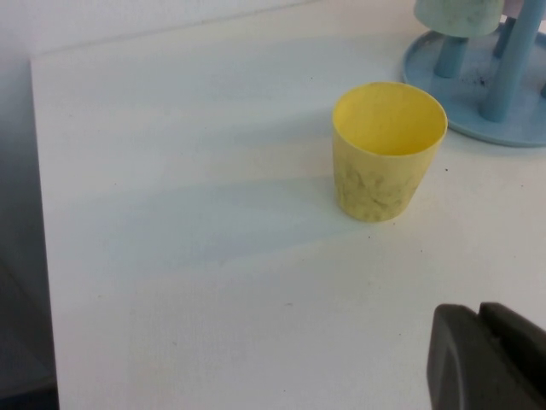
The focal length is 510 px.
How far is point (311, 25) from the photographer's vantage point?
593mm

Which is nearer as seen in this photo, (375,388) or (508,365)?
(508,365)

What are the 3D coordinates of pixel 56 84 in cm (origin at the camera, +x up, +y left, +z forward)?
(13.1, 21.8, 53.1)

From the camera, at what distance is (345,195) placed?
0.395m

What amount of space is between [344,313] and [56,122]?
0.328 metres

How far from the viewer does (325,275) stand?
0.381 m

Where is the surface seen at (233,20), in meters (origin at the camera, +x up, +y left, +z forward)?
(0.223, 0.042, 0.601)

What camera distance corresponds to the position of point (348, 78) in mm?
530

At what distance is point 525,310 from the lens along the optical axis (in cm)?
36.1

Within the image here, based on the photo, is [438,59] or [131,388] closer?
[131,388]

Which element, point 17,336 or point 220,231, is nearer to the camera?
point 220,231

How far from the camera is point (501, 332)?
0.096 metres

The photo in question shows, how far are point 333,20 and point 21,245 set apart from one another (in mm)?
545

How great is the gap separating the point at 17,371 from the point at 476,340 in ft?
3.345

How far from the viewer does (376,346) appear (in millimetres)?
346

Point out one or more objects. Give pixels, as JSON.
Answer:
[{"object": "yellow cup", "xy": [388, 149]}]

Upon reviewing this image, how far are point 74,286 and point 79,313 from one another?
0.076 ft

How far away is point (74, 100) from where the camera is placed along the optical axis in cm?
51.5
